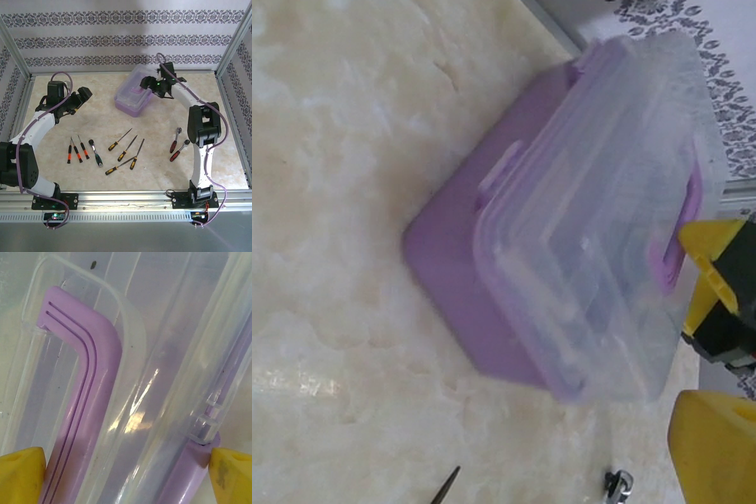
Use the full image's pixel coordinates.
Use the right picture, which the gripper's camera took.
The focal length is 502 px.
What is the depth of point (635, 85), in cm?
34.1
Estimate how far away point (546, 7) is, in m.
0.496
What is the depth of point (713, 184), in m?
0.404
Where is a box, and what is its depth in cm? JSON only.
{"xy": [579, 225], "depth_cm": 28.5}
